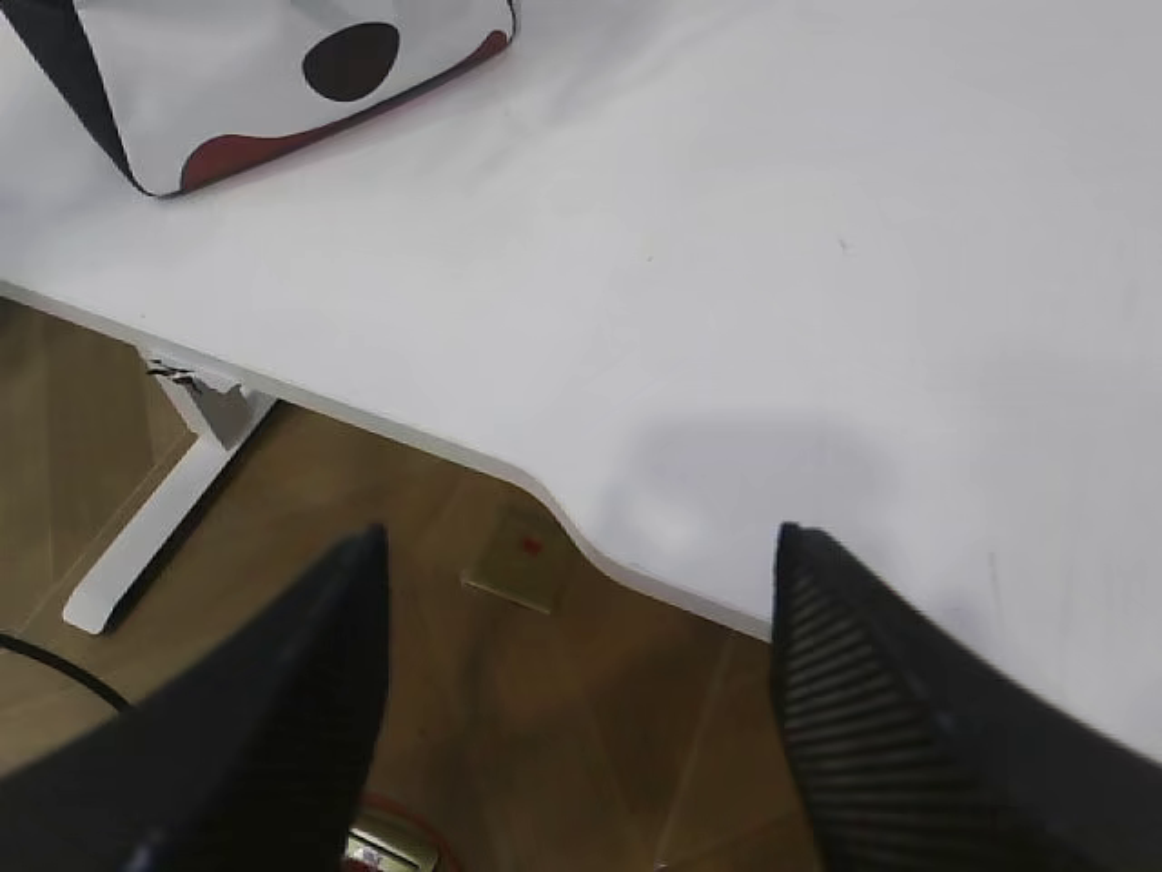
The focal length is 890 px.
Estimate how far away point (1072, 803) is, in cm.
6.2
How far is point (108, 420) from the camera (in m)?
1.361
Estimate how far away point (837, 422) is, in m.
0.369
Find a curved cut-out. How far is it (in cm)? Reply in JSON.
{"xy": [349, 64], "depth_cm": 46.5}
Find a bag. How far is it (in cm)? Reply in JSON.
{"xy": [195, 91], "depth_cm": 43.2}
